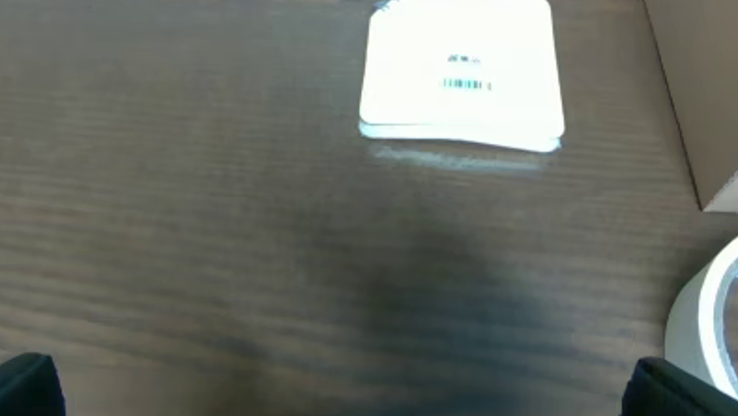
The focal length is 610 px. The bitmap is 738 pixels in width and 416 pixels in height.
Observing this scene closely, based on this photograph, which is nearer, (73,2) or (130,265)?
(130,265)

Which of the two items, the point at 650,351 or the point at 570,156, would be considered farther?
the point at 570,156

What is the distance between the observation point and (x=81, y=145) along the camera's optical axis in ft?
0.791

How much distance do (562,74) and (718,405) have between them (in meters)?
0.207

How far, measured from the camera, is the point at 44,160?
23.7cm

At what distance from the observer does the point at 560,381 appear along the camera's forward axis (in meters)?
0.197

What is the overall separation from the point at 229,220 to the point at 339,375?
0.232ft

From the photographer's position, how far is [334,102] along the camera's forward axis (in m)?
0.255

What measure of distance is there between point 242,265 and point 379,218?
0.172 feet

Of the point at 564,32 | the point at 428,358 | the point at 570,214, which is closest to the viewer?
the point at 428,358

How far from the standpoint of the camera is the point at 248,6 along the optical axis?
285 millimetres

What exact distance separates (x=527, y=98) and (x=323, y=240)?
0.319 ft

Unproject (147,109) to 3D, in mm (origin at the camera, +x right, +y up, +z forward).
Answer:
(-94, 42, 252)

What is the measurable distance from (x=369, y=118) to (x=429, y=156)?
0.028 m

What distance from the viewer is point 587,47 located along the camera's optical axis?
0.273m

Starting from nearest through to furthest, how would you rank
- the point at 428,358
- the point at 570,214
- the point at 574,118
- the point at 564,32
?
the point at 428,358
the point at 570,214
the point at 574,118
the point at 564,32

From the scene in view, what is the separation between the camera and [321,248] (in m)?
0.219

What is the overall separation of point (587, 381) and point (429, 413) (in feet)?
0.167

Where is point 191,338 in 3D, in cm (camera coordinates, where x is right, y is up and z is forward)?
(-5.9, -4.3, 20.1)

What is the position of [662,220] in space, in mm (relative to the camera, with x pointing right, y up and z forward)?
(107, -4, 228)

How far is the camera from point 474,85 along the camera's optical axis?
0.241 meters

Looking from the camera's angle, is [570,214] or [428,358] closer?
[428,358]

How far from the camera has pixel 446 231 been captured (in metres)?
0.224
